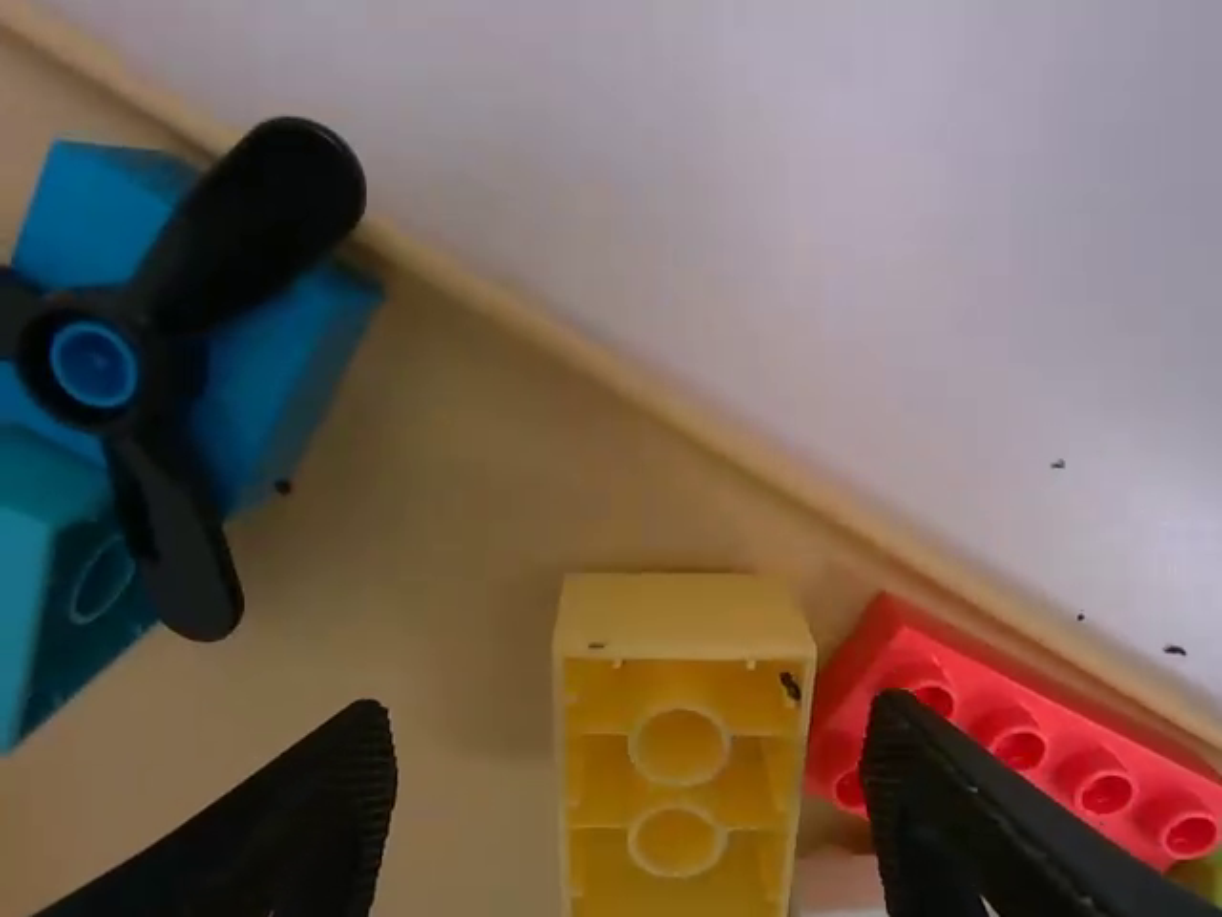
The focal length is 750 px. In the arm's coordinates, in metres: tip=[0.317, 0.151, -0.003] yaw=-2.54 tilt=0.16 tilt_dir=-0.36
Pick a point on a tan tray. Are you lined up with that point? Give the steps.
Tan tray: at (449, 575)
Where the gripper would land: (631, 736)
Error right in the picture ≈ -0.030 m
Error up in the picture ≈ 0.011 m
Picture right, in the arm's axes = (cos(yaw), sin(yaw)) = (cos(-2.54), sin(-2.54)) = (-0.824, -0.566)
Picture up, in the arm's axes = (-sin(yaw), cos(yaw)) = (0.566, -0.824)
Move = error right × picture right + error up × picture up = -0.030 × (-0.824, -0.566) + 0.011 × (0.566, -0.824) = (0.031, 0.008) m
Goal = tip + move = (0.317, 0.151) + (0.031, 0.008) = (0.348, 0.159) m
Length of the move = √(0.031² + 0.008²) = 0.032 m
Lined up (within 0.02 m)? 0.032 ≥ 0.02, so no
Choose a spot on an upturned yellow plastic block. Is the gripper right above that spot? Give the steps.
Upturned yellow plastic block: at (686, 616)
Where the gripper would land: (631, 736)
Error right in the picture ≈ 0.006 m
Error up in the picture ≈ 0.013 m
Picture right, in the arm's axes = (cos(yaw), sin(yaw)) = (cos(-2.54), sin(-2.54)) = (-0.824, -0.566)
Picture up, in the arm's axes = (-sin(yaw), cos(yaw)) = (0.566, -0.824)
Move = error right × picture right + error up × picture up = 0.006 × (-0.824, -0.566) + 0.013 × (0.566, -0.824) = (0.002, -0.014) m
Goal = tip + move = (0.317, 0.151) + (0.002, -0.014) = (0.319, 0.137) m
Length of the move = √(0.002² + (-0.014)²) = 0.014 m
Lined up (within 0.02 m)? 0.014 < 0.02, so yes
